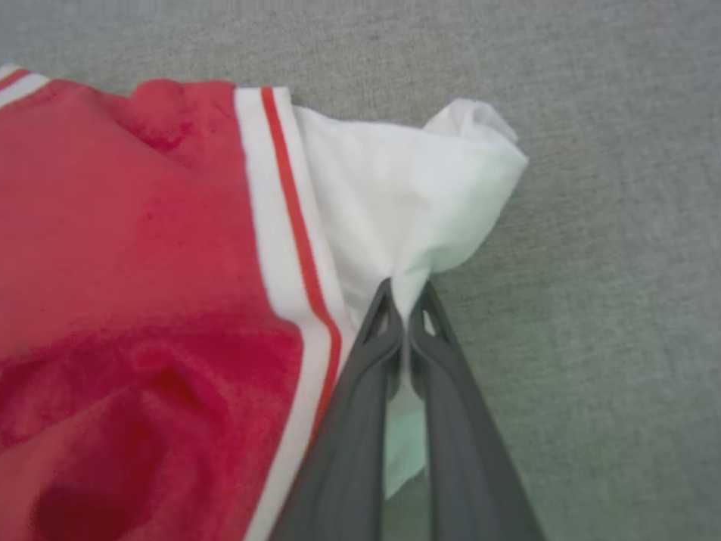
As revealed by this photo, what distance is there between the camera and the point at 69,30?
0.481 feet

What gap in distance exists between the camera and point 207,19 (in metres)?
0.13

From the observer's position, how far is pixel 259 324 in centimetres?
10.5

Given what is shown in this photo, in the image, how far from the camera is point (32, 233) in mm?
115

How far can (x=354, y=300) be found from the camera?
0.11m

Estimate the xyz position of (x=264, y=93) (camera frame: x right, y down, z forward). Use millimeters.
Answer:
(-30, -56, 118)

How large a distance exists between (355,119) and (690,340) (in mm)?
118

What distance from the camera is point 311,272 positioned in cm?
10.4

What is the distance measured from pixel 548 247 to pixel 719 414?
0.07m

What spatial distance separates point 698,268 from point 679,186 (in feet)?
0.08

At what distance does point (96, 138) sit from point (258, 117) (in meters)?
0.05

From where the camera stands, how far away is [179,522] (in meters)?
0.10

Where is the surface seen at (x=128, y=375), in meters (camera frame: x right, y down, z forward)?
(-0.066, 0.030, 0.111)

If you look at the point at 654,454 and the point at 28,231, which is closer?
the point at 654,454

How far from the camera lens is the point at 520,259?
0.10 metres

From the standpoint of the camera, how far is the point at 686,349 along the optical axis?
0.09 m

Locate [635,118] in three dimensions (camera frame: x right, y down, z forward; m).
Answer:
(0.084, -0.047, 0.101)

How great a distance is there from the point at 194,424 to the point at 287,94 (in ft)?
0.34

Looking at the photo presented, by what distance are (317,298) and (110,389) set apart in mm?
65

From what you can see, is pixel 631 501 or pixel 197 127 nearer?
pixel 631 501

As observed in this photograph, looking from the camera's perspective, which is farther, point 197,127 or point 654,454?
point 197,127
